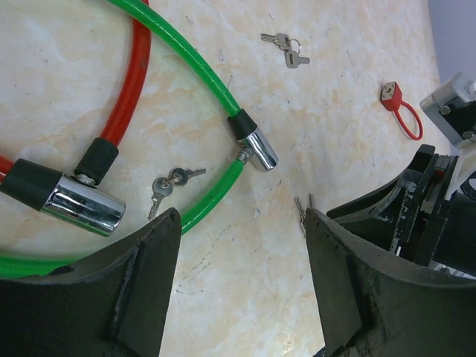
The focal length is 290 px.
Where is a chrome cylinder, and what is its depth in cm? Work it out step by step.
Location: (73, 202)
Opposite edges: (51, 193), (120, 221)
Span in pixels = sqrt((120 - 51)^2 + (221 - 193)^2) = 74 px
True span ≈ 3.9 cm
Depth = focal length * true span / span in pixels = 290 * 3.9 / 74 = 15.3 cm
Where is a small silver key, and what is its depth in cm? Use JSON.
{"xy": [162, 189], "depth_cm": 21.3}
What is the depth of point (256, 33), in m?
0.290
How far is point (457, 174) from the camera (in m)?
0.186
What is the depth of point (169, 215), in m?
0.135
